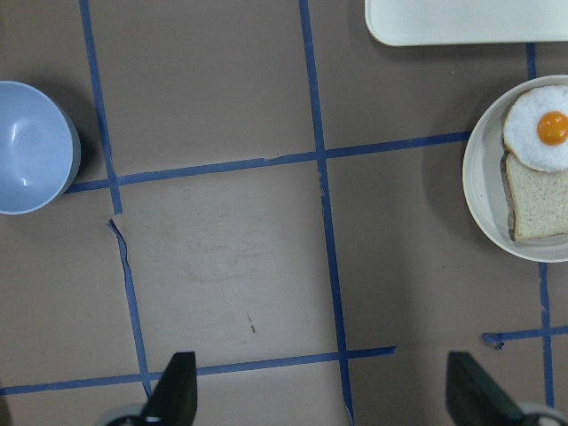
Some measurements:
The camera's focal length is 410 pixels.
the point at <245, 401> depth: 19.5 in
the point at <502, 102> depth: 16.9 in
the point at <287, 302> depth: 19.0 in
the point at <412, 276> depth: 18.7 in
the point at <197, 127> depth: 18.2 in
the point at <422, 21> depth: 17.5 in
